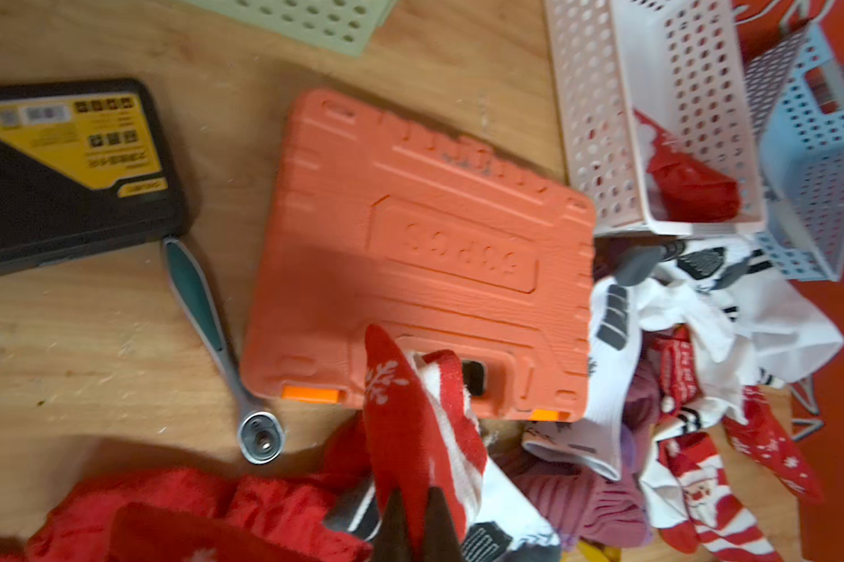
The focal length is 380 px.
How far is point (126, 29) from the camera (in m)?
0.250
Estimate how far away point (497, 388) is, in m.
0.292
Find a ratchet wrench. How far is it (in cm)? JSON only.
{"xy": [217, 339], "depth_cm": 24.7}
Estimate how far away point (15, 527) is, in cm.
20.7
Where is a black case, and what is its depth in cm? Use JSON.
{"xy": [11, 167], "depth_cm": 20.0}
